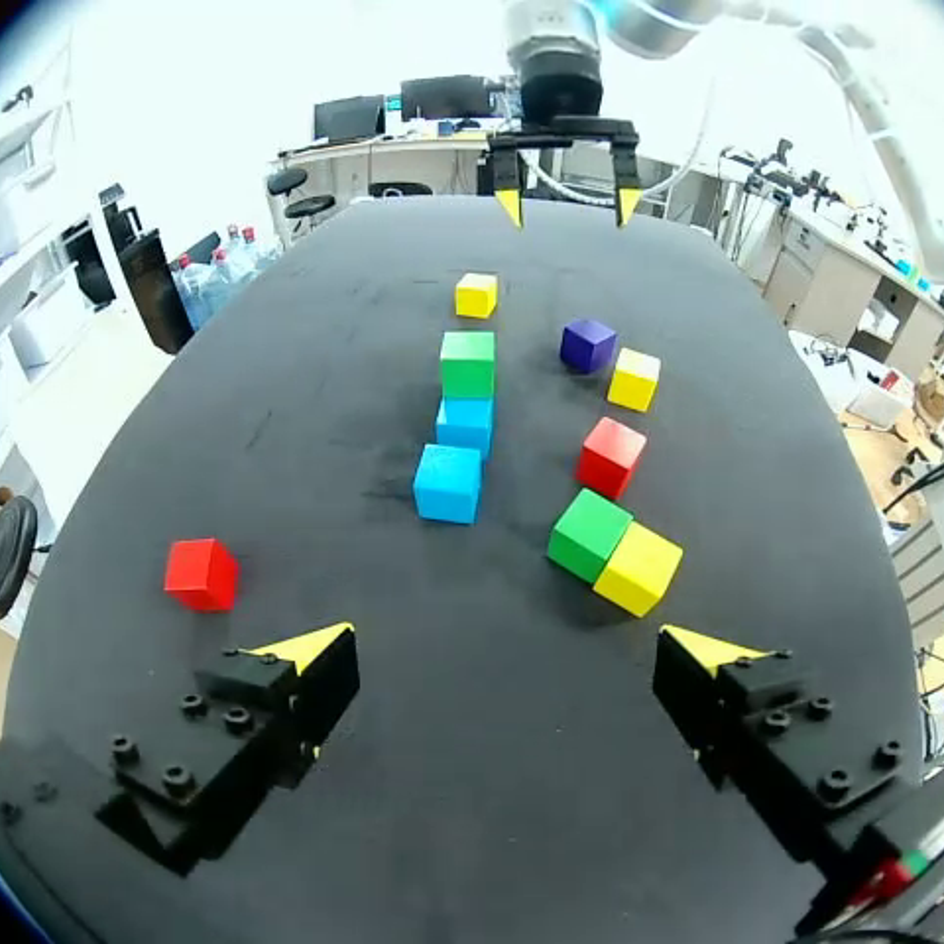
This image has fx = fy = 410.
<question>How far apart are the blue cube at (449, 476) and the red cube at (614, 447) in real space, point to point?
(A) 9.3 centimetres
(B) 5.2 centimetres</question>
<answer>A</answer>
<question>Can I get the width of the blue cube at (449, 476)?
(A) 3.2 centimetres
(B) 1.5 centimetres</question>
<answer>A</answer>
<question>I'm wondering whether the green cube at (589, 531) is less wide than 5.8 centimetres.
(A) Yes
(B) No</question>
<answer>A</answer>
